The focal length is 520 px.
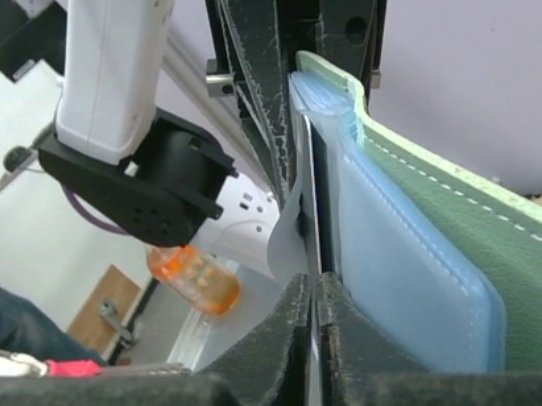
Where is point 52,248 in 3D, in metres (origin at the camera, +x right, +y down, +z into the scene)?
(-1.080, 0.228, 2.651)

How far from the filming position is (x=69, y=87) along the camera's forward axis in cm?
36.2

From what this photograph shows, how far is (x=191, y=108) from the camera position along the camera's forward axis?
29.59 inches

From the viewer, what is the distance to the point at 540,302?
0.086 m

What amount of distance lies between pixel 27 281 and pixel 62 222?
339mm

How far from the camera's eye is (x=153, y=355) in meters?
2.561

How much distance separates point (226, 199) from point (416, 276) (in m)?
0.339

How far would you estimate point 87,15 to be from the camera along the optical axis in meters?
0.318

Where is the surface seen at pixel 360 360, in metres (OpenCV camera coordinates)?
(0.014, 0.025, 0.081)

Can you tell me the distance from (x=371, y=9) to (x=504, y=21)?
0.448 metres

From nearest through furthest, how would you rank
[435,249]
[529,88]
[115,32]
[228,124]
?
[435,249], [115,32], [529,88], [228,124]

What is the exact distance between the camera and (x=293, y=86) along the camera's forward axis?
17.9cm

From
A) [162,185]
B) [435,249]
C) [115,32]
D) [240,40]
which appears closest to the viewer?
[435,249]

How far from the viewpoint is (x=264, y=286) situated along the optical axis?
2.959 ft

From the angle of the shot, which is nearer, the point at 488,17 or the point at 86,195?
the point at 86,195

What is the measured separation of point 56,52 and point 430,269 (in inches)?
46.85

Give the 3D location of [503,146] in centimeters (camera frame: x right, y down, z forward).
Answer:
(30.7, -7.4, 66.3)

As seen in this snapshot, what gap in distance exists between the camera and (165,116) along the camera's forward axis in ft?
1.444

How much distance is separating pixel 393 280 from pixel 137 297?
294.0cm

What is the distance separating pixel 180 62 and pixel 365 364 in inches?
26.84

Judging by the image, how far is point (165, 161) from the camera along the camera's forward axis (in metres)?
0.420

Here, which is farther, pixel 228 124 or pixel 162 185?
pixel 228 124

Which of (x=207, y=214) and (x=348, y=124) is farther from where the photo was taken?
(x=207, y=214)
